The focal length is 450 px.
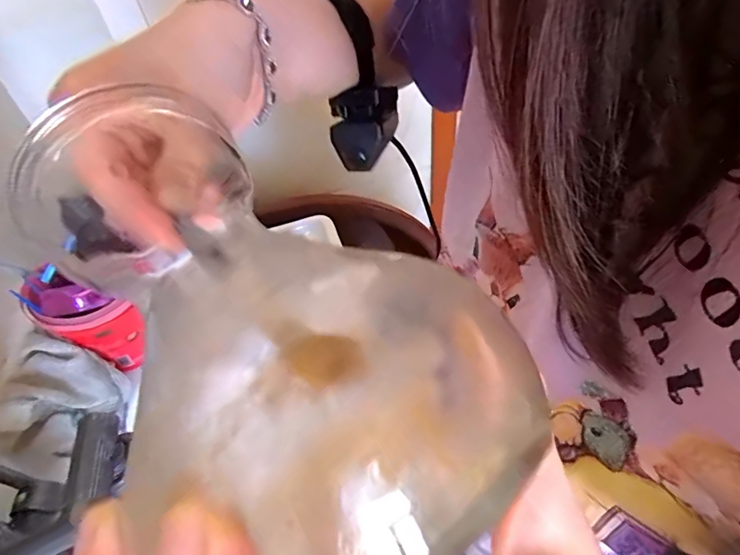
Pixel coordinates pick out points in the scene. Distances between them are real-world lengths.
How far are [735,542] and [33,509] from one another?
0.564 meters

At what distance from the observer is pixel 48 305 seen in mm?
502

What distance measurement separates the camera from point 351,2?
266 mm

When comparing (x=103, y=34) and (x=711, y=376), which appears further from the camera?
(x=103, y=34)

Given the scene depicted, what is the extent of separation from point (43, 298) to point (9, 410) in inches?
4.82

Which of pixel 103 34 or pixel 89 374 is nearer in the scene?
pixel 89 374

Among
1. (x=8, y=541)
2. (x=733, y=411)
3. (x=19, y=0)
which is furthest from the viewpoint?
(x=19, y=0)

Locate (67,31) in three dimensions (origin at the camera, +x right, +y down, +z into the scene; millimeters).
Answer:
(-545, -443, 815)

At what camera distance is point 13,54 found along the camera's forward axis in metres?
0.774

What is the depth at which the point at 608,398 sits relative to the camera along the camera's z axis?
220 mm

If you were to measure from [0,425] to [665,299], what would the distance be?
1.991ft

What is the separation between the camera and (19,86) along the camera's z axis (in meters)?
0.830

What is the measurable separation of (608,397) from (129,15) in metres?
1.062

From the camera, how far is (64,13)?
2.546ft

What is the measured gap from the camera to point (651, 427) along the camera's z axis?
0.657 feet

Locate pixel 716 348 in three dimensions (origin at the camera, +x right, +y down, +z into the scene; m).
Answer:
(0.120, 0.025, 0.157)

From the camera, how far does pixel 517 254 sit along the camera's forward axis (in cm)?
24.2

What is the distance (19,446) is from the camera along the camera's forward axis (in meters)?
0.514

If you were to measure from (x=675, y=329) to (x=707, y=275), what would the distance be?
0.094ft

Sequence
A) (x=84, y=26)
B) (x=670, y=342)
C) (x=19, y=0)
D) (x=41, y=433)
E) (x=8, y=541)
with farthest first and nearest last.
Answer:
(x=84, y=26) → (x=19, y=0) → (x=41, y=433) → (x=8, y=541) → (x=670, y=342)

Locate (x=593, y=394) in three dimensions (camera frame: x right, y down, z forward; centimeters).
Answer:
(11.2, 5.9, 22.7)

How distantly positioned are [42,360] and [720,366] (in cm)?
64.1

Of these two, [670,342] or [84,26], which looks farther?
[84,26]
